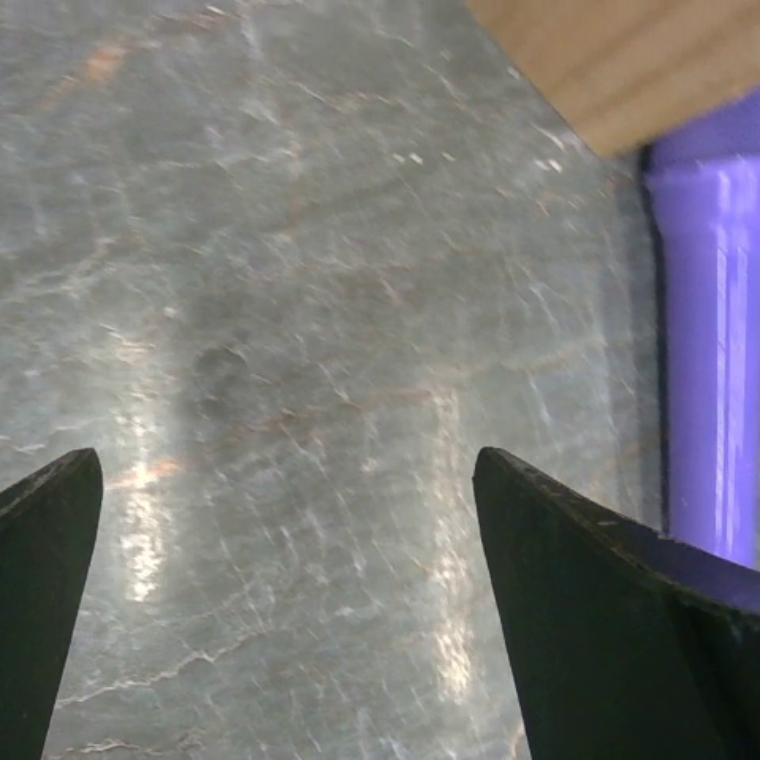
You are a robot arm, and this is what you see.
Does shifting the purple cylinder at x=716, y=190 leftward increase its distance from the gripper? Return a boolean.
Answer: false
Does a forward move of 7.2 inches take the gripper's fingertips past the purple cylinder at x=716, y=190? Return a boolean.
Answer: true
